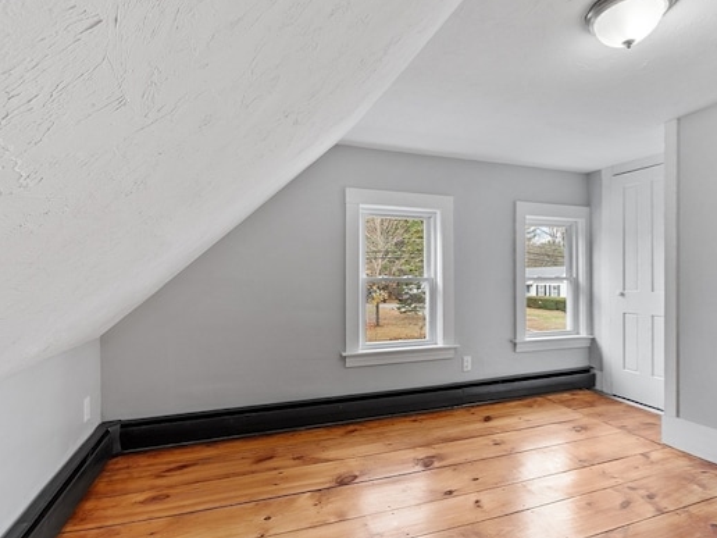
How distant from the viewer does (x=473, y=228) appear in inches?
135

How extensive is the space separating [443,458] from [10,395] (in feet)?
6.91

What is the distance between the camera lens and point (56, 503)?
1.76m

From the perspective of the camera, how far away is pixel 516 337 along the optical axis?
11.6 feet

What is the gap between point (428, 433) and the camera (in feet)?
9.09

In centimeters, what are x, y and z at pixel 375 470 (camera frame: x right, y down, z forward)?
(10, 115, 226)

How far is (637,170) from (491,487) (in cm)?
292

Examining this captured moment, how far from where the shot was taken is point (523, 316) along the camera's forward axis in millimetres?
3552

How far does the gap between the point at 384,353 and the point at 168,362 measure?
150 centimetres

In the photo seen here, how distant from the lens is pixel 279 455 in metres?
2.48

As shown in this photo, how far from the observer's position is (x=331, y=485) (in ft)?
6.93

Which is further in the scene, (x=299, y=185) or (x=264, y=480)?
(x=299, y=185)

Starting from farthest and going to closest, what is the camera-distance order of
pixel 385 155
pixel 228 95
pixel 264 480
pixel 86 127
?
pixel 385 155 → pixel 264 480 → pixel 228 95 → pixel 86 127

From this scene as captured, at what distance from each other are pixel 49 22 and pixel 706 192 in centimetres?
316

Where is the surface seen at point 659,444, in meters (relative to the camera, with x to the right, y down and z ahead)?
(1.99, 1.16, 2.54)

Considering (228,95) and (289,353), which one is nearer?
(228,95)

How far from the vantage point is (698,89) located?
7.04 ft

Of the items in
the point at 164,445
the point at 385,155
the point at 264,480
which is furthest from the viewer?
the point at 385,155

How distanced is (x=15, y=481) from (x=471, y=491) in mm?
1950

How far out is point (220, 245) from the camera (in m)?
2.83

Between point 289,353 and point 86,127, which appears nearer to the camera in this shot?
point 86,127

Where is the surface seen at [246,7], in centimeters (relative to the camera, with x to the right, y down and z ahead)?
(-11, -26, 41)

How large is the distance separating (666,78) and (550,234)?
194cm
